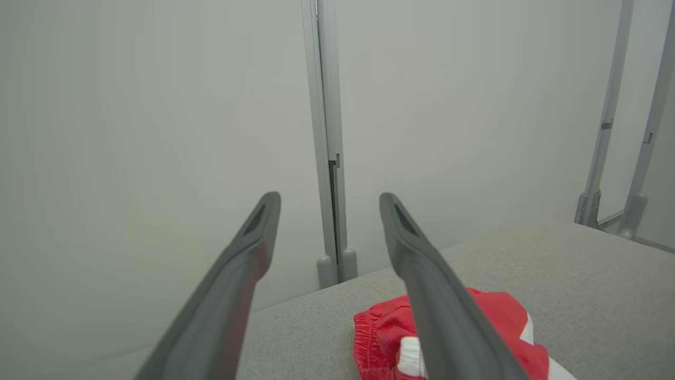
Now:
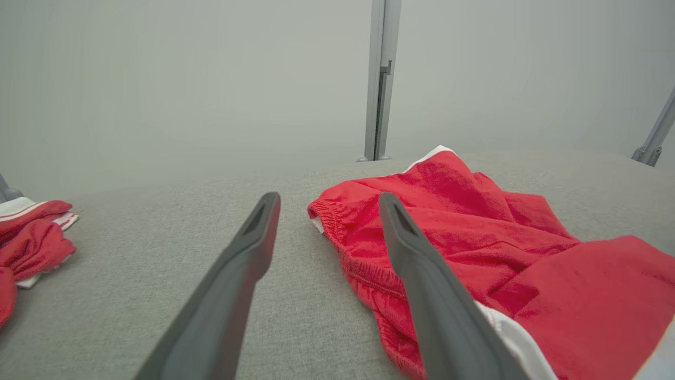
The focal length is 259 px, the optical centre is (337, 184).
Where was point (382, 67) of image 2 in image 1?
[330, 161]
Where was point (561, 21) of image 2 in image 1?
[493, 97]
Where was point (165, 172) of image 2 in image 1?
[68, 319]
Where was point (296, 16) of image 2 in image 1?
[228, 120]
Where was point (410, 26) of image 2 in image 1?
[353, 118]
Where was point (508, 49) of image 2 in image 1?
[451, 128]
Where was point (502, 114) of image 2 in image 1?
[457, 187]
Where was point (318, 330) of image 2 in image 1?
out of view
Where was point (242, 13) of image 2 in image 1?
[161, 123]
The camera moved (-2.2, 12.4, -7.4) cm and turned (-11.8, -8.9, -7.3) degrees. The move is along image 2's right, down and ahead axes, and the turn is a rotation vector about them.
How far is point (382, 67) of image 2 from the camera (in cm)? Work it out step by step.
In image 1: (330, 161)
Lens distortion: small
Without the rotation = (330, 161) rotated by (11.8, 8.9, 7.3) degrees = (378, 107)
Parallax in y = 107 - 67 = 40 px
Pixels from centre = 107 - 184 = -77 px
Depth = (focal length * move down - pixels from centre * move ahead) / parallax = (259 * 12.4 - (-77) * (-7.4)) / 40 = (3211.6 - 569.8) / 40 = 2641.8 / 40 = 66.0 cm
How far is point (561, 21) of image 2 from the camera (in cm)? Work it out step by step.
In image 1: (493, 97)
Lens distortion: too large to triangulate
Depth by eye ≈ 65.7 cm
